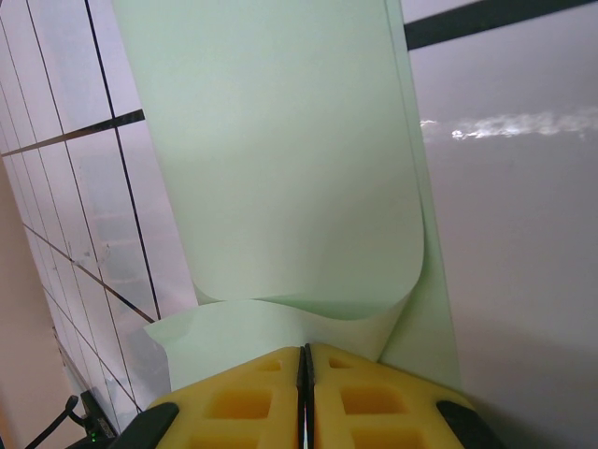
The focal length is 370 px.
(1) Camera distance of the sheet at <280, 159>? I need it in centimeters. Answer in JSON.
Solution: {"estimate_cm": 8.5}
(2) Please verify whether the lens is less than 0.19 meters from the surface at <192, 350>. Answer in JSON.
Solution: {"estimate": true}
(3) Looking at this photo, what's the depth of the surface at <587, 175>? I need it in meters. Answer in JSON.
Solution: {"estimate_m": 0.045}
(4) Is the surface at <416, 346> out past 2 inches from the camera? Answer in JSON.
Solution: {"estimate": true}
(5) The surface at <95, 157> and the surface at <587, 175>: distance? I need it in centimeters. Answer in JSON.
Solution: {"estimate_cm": 20.6}
